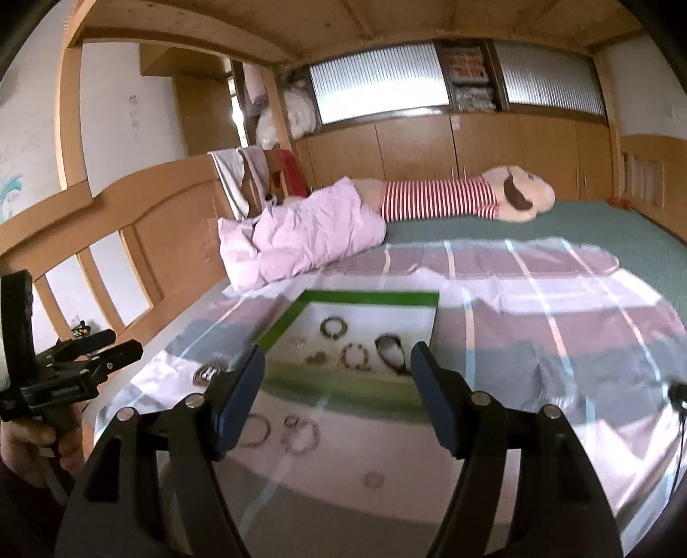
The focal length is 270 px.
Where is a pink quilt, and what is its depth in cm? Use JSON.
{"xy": [304, 235], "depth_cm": 80.5}
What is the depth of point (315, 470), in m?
0.264
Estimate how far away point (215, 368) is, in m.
0.474
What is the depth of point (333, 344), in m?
0.486
